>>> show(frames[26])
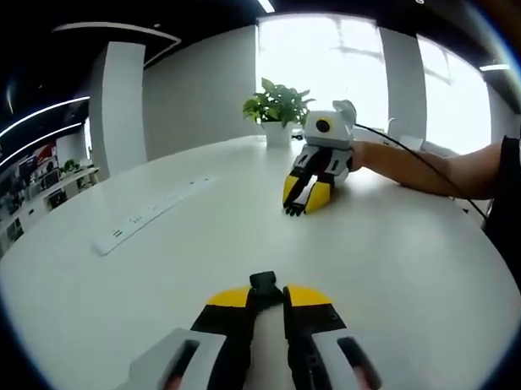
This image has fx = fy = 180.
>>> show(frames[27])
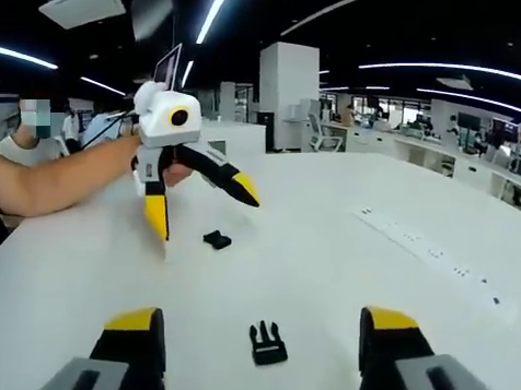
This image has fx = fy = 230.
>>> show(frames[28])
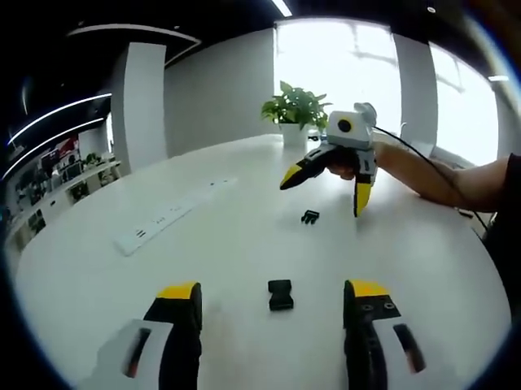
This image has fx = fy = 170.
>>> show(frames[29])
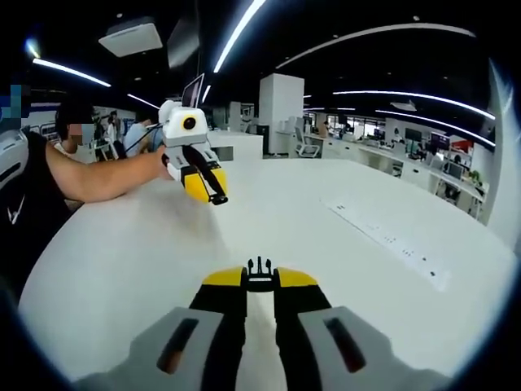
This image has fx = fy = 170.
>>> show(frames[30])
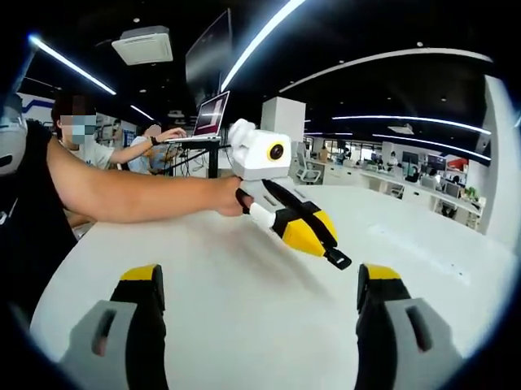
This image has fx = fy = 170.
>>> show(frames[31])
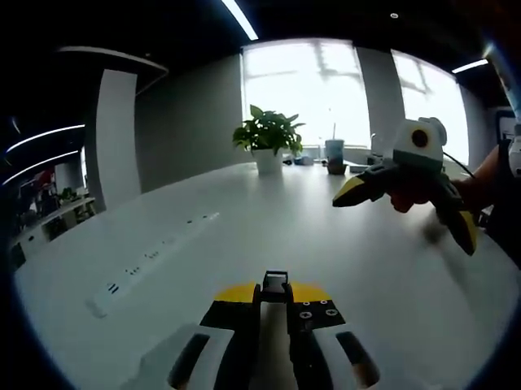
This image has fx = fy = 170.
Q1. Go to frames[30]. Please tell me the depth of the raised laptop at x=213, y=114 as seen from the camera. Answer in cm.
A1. approximately 81 cm

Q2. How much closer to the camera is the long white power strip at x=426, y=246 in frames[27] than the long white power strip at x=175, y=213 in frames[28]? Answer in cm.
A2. 5 cm

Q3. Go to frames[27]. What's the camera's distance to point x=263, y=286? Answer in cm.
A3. approximately 18 cm

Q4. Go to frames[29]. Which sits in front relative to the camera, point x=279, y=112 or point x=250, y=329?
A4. point x=250, y=329

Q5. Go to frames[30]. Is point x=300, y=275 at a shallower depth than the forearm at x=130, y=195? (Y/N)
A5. Y

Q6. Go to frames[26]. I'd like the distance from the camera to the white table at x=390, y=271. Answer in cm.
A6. approximately 13 cm

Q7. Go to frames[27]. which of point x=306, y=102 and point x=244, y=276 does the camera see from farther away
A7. point x=306, y=102

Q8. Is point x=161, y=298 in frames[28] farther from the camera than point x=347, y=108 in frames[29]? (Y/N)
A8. N

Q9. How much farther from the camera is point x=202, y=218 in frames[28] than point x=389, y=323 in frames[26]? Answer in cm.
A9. 18 cm

